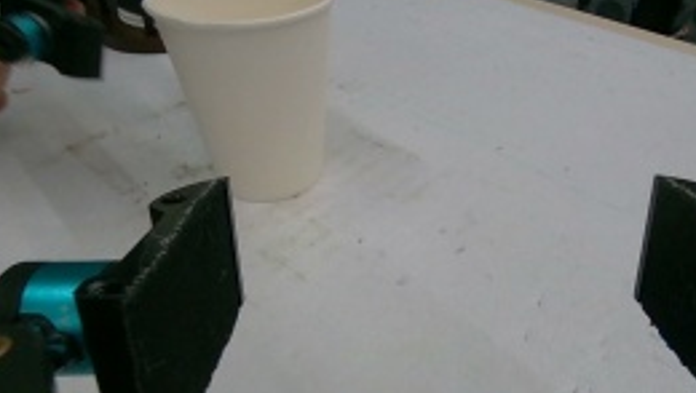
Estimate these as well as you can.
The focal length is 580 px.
[request] Camera-to-cup @ x=244, y=76 range?
[reply] About 9.5 inches.
[request] What is the depth value of the point at x=236, y=169?
[reply] About 10.8 inches.
[request] What's the 3D distance the cup @ x=244, y=76 to the point at x=226, y=97?
[reply] About 0.6 inches.
[request] What depth does the camera see the point at x=456, y=217 at?
[reply] About 10.6 inches.
[request] Along the viewing direction, how far away is the point at x=226, y=97?
[reply] About 9.8 inches.
